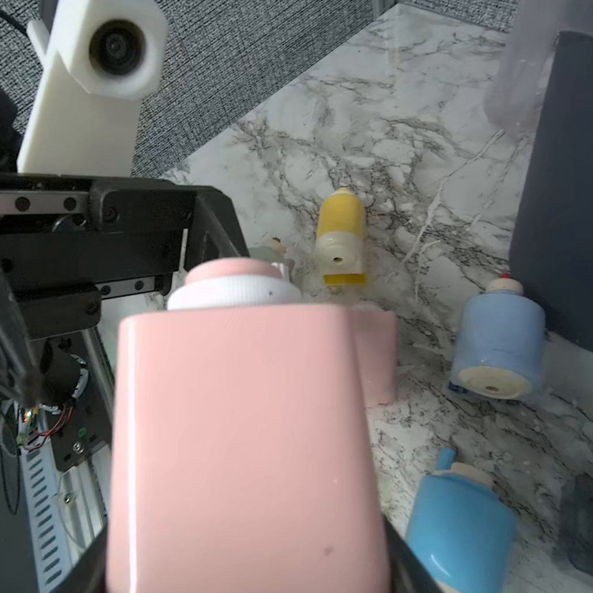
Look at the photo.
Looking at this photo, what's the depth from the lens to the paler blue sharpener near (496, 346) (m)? 0.277 m
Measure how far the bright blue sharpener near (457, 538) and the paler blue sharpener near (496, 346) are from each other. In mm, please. 125 mm
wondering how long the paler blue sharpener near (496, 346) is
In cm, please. 9.4 cm
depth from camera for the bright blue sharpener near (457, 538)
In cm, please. 23.7 cm
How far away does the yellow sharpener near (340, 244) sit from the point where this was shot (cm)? 37.2 cm
